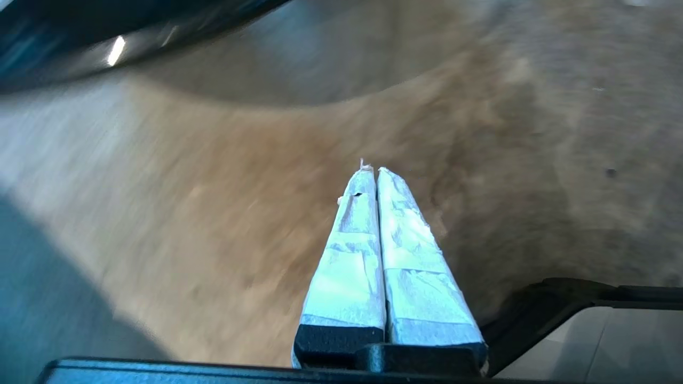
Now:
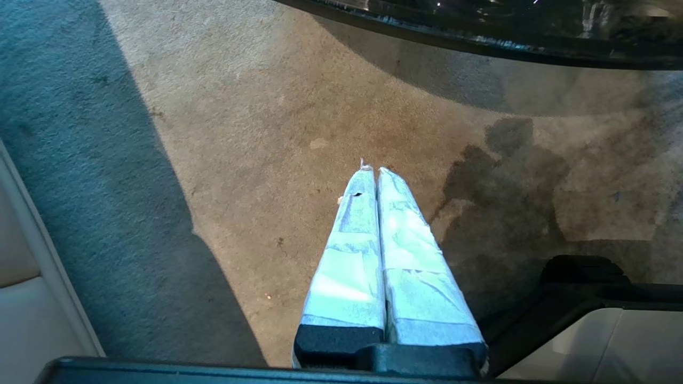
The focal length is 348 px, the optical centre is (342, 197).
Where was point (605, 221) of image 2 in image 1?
[478, 159]
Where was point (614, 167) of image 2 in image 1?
[464, 109]
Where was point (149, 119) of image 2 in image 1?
[42, 228]
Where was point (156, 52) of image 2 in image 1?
[27, 167]
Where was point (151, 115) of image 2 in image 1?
[43, 223]
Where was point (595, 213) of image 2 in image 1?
[466, 156]
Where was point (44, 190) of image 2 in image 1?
out of view
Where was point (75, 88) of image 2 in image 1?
out of view
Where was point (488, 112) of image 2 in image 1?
[333, 105]
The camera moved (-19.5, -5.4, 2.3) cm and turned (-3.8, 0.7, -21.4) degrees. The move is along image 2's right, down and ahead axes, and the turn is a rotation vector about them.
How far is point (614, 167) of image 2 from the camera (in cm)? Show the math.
In image 1: (464, 109)
Lens distortion: small
With the camera's turn undone = (464, 109) rotated by (3.8, -0.7, 21.4) degrees = (489, 136)
Shift in x = 489 − 614 = -125 px
Pixels from centre = 489 − 342 = 147 px
Depth = (focal length × move right − pixels from centre × move ahead) / shift = (348 × (-19.5) − 147 × 2.3) / (-125) = (-6786 − 338.1) / (-125) = -7124.1 / (-125) = 57.0 cm
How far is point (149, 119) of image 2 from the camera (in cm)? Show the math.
In image 1: (42, 228)
Lens distortion: small
With the camera's turn undone = (42, 228) rotated by (3.8, -0.7, 21.4) degrees = (46, 91)
Shift in x = 46 − 149 = -103 px
Pixels from centre = 46 − 342 = -296 px
Depth = (focal length × move right − pixels from centre × move ahead) / shift = (348 × (-19.5) − (-296) × 2.3) / (-103) = (-6786 − (-680.8)) / (-103) = -6105.2 / (-103) = 59.3 cm
